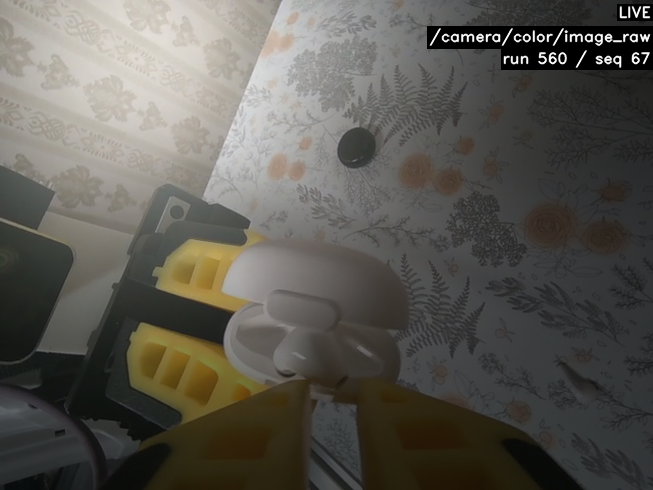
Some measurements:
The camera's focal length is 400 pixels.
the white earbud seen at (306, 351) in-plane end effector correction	Left 1 cm / up 1 cm.
